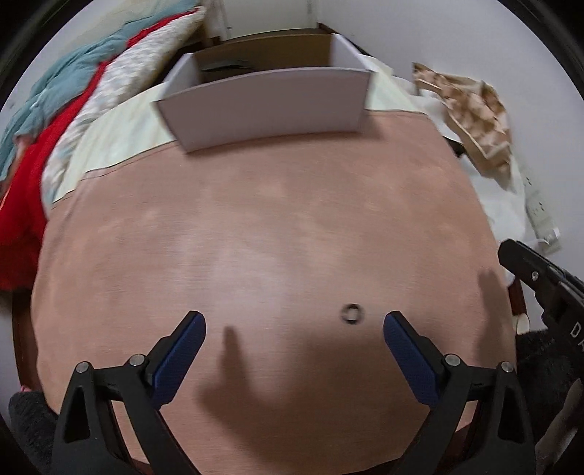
Q1. Camera-wise, point (x=370, y=303) or the pink cloth @ (x=274, y=219), which is closer?
A1. point (x=370, y=303)

Q2. How far from the camera would you say the white open box @ (x=266, y=106) is?
A2. 15.9 centimetres

Q3. i need the depth for point (x=260, y=397)
A3. 12.3 centimetres

Q4. I want to know how far point (x=344, y=114) is from the camera.
A4. 17.4 centimetres

Q5. What distance is point (x=239, y=274) from the camera at?
A5. 15.3 centimetres

Q6. Find the distance between point (x=172, y=417) and the camera.
A6. 11.5 centimetres

Q7. How far away does point (x=230, y=176) sit from the point where this was shot?
A7. 18.2 centimetres

Q8. What's the camera's distance to point (x=453, y=156)?
A8. 18.9 centimetres

